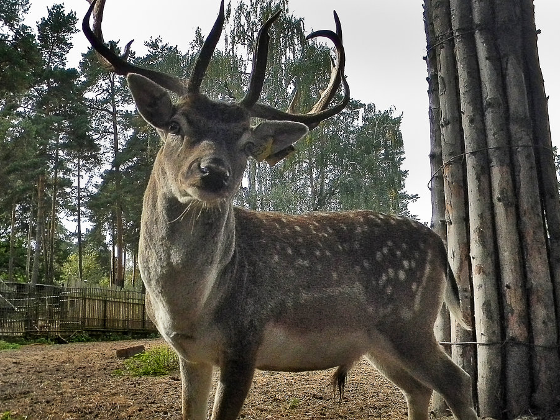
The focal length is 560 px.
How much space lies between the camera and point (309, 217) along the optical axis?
10.2ft

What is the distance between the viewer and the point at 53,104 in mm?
17898

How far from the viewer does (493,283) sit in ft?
10.8

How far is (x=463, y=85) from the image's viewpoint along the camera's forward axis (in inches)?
141

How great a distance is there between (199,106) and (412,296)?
1.46 metres

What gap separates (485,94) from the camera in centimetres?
351

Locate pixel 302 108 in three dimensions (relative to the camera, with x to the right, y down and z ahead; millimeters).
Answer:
(468, -2133, 11688)

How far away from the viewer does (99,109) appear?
62.2 ft

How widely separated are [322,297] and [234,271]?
471 millimetres

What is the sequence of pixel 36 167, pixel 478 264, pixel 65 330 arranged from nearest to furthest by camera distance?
pixel 478 264, pixel 65 330, pixel 36 167

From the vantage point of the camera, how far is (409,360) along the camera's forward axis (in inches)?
109

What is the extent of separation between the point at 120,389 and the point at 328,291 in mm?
2612

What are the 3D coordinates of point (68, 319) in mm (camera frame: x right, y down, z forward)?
(-5146, 2649, 13374)

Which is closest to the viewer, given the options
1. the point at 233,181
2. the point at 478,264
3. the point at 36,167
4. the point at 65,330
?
the point at 233,181

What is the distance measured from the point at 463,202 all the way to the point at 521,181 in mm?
363

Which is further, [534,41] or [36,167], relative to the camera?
[36,167]

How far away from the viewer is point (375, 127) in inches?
560

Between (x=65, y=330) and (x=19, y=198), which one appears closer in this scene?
(x=65, y=330)

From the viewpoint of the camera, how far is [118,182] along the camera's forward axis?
18246 mm

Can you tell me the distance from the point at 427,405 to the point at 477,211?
1.17 metres

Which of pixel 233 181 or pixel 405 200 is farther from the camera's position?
pixel 405 200

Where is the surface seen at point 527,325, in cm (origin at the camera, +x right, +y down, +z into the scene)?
(141, 65, 319)

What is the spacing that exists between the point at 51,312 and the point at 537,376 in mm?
12447
